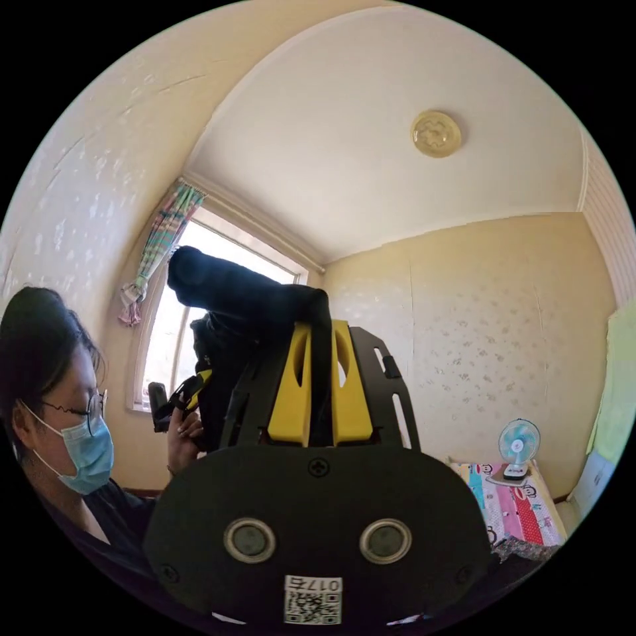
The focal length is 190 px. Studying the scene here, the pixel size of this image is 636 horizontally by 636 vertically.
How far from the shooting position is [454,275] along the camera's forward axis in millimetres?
1876

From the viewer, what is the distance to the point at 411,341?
2.075 metres

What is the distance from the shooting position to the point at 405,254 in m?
2.374

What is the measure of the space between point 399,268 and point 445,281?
66.7cm

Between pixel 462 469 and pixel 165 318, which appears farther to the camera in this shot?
pixel 165 318

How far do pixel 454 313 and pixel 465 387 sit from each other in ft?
2.745

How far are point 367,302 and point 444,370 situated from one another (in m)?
1.381

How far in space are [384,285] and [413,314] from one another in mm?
601

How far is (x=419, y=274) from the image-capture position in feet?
7.189

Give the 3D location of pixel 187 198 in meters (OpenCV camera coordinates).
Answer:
(-1.597, -1.541, 1.590)

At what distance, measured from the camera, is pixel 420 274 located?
2.182m

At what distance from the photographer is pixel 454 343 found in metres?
1.741

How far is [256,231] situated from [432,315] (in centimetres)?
267.1

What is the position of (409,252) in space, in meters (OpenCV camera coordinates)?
(1.250, -1.046, 2.330)

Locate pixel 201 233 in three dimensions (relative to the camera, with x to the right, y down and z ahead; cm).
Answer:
(-171.8, -133.7, 217.2)

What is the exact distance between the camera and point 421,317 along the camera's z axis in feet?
6.784

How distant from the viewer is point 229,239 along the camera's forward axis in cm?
247.1

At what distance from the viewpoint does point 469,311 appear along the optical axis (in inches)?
66.71

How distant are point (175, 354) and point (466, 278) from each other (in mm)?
3500
